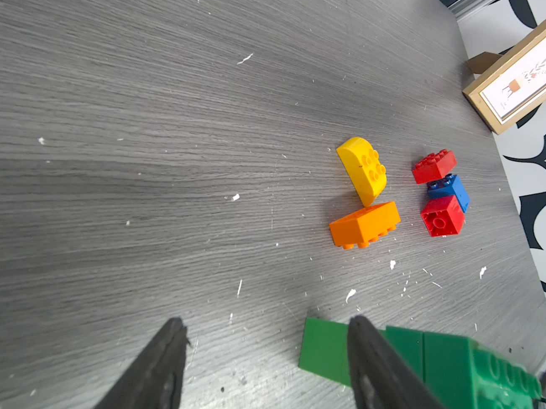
> Which is closer to the end-of-arm tool, the orange brick seen at (365, 225) or the blue brick seen at (446, 187)?
orange brick
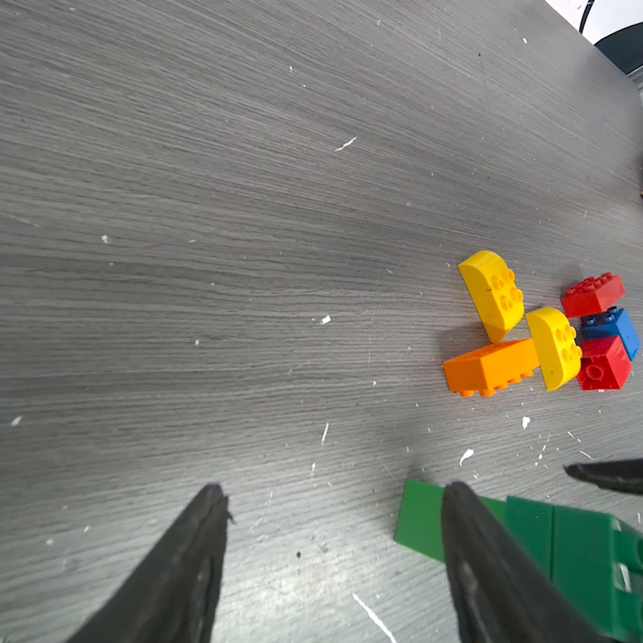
> Which is closer to the end-of-arm tool, the orange brick seen at (485, 370) or the blue brick seen at (612, 324)?
orange brick
